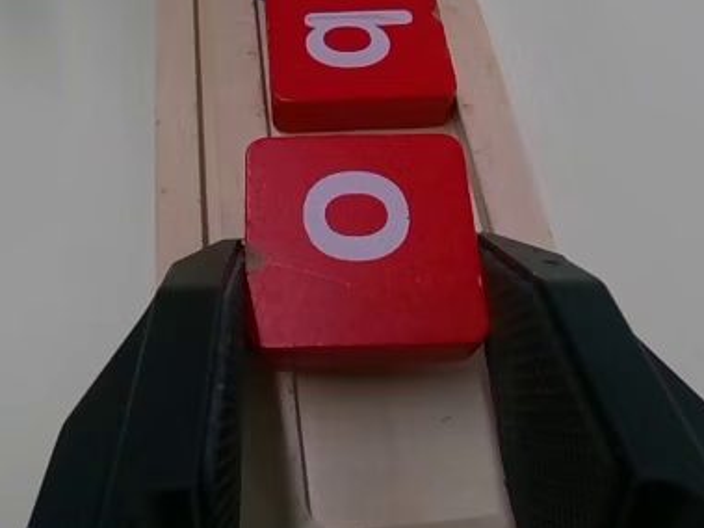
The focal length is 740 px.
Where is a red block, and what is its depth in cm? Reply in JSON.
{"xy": [363, 259], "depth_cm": 9.4}
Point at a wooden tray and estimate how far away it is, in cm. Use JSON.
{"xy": [372, 473], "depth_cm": 9.7}
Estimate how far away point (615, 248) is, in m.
0.123
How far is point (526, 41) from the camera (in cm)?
14.5
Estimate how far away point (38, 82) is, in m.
0.137
